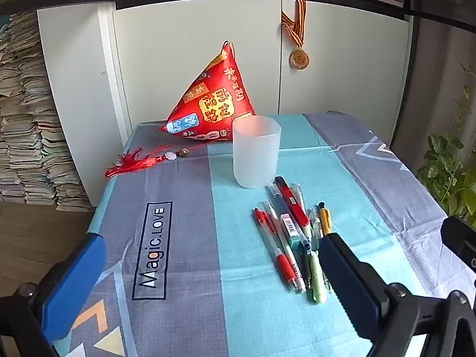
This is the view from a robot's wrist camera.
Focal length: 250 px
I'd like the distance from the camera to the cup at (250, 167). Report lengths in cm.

About 37.8 cm.

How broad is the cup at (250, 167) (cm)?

About 6.7 cm.

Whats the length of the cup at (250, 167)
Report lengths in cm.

About 11.4 cm.

